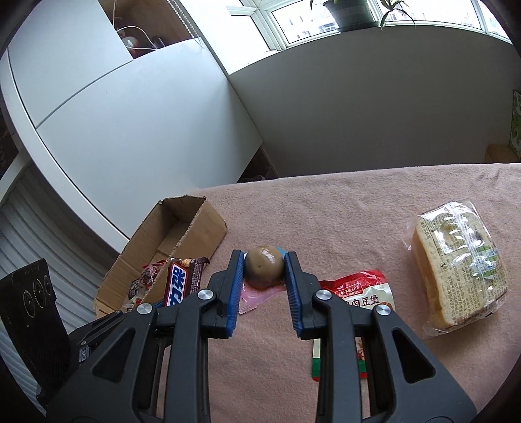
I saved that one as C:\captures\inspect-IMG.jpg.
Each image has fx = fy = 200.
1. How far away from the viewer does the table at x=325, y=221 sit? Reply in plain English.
Roughly 0.233 m from the viewpoint.
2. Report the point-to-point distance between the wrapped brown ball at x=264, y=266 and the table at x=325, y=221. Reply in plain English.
The distance is about 0.147 m.
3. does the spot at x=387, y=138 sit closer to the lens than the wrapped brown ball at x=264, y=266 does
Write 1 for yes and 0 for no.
0
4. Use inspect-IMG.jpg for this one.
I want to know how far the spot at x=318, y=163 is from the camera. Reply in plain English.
0.783 m from the camera.
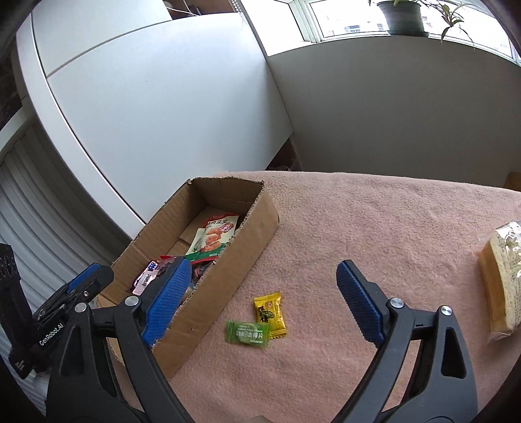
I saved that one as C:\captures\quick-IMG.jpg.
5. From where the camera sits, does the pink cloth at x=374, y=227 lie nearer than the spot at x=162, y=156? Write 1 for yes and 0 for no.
1
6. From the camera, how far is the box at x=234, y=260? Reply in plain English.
I'd estimate 0.192 m.
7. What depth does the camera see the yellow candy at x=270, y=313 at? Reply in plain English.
The yellow candy at x=270, y=313 sits about 0.169 m away.
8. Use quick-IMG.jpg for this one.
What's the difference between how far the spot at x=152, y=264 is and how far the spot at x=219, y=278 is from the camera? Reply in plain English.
The spot at x=152, y=264 is farther by 0.078 m.
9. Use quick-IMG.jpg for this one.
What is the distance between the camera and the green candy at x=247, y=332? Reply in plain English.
0.161 m, roughly.
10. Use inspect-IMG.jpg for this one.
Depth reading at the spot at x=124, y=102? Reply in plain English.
About 0.347 m.
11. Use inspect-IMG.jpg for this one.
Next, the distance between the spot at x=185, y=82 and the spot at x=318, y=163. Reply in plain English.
Best guess: 0.580 m.
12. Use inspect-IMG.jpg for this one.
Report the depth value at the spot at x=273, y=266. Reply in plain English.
0.108 m.
